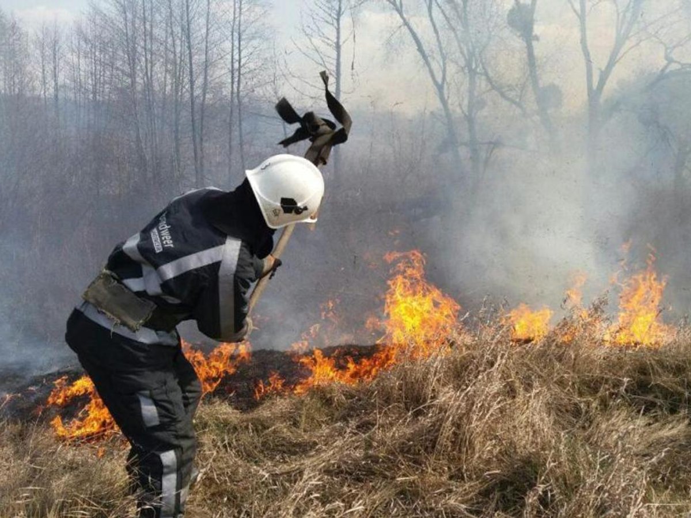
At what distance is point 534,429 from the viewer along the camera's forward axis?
335 centimetres

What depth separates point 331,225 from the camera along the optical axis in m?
12.7

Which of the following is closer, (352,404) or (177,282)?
(177,282)

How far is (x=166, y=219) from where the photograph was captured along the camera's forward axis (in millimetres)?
2639

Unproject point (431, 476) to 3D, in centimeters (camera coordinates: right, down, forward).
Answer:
(48, 123, 304)

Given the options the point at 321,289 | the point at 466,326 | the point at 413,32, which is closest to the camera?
the point at 466,326

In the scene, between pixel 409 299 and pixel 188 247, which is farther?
pixel 409 299

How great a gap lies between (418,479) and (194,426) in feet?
5.46

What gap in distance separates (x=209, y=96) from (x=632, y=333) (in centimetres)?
1294

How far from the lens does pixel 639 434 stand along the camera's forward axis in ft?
11.4

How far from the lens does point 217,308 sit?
8.35 ft

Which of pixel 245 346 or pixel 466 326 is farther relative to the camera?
pixel 245 346

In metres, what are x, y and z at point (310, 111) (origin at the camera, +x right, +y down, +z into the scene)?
(-0.23, -0.99, 3.62)

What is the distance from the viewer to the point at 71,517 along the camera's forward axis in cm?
262

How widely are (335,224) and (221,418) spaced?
9.01 m

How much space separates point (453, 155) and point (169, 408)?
493 inches

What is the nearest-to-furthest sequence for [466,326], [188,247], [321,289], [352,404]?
[188,247] < [352,404] < [466,326] < [321,289]

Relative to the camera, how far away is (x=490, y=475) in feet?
9.96

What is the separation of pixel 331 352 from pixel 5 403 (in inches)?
117

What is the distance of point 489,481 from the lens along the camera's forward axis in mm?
3006

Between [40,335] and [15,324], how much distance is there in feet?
2.56

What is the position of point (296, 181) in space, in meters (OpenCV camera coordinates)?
(-0.25, -0.40, 2.76)

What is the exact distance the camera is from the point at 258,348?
25.6 ft
